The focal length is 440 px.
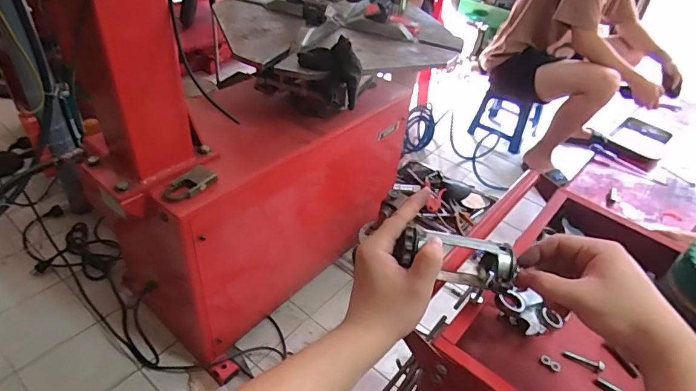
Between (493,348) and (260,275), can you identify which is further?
(260,275)

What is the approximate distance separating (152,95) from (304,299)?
0.74 meters

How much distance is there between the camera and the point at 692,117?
7.112 ft

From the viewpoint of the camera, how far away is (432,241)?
0.41 metres

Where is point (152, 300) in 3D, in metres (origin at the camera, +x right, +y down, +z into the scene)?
(-0.490, 0.263, 1.109)

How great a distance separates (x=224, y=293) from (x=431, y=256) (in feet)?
3.67

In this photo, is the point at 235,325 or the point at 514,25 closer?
the point at 235,325

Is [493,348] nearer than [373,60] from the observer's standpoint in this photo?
Yes

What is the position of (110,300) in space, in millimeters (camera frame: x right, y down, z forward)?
(-693, 306, 1292)

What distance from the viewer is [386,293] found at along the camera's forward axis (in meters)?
0.40

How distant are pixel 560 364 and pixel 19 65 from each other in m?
1.53

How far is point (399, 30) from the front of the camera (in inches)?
43.40

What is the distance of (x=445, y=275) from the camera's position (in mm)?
454

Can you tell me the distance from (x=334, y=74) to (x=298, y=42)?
16.3 centimetres

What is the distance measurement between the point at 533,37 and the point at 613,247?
1695 mm

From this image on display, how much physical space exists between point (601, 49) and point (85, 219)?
2.01 meters

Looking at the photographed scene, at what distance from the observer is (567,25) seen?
1759 millimetres

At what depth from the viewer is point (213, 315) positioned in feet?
4.52

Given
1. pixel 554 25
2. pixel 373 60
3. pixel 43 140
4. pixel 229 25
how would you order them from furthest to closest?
pixel 554 25
pixel 43 140
pixel 229 25
pixel 373 60

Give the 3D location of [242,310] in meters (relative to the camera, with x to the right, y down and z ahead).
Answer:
(-0.339, 0.370, 1.430)

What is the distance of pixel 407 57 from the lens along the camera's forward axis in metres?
1.03

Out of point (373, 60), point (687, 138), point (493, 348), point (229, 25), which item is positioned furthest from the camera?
point (687, 138)

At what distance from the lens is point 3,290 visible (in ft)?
4.24
